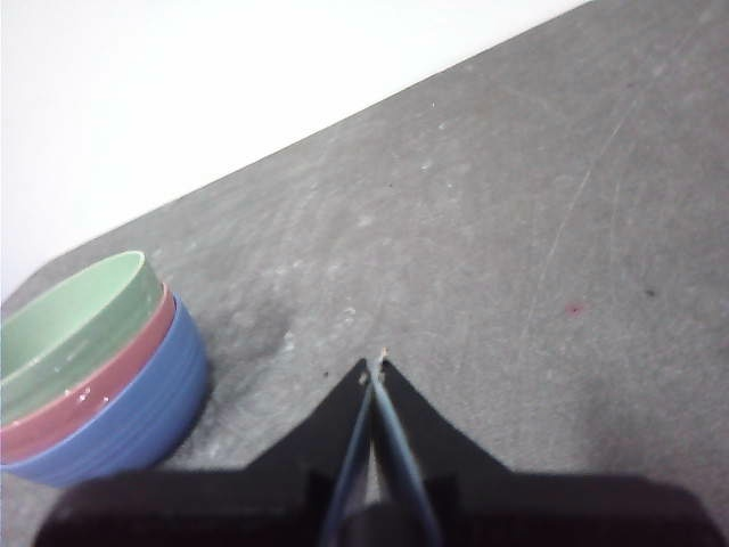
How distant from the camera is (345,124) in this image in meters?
0.743

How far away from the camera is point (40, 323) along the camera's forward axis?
0.383 m

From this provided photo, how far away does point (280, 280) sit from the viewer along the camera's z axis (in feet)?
1.549

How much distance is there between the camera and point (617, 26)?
0.536m

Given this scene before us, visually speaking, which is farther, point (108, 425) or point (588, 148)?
point (588, 148)

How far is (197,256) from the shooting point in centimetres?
62.3

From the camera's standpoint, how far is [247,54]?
728 mm

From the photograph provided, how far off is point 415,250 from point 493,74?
0.319 metres

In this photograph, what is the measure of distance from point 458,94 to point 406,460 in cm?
59.3

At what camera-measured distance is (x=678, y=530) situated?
53 mm

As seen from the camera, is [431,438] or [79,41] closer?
[431,438]

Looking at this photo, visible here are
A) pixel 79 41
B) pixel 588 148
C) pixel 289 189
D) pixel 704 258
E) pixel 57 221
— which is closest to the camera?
pixel 704 258

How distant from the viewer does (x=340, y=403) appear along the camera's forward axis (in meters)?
0.102

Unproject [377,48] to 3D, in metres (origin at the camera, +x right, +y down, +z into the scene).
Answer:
(0.005, -0.309, 0.712)

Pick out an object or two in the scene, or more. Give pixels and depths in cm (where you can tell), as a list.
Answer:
- red bowl (97, 393): 28.6 cm
- green bowl (81, 319)

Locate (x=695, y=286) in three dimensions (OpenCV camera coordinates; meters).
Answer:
(0.158, 0.007, 0.254)

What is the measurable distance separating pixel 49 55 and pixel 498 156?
0.684 metres

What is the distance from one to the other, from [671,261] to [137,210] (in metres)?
0.858
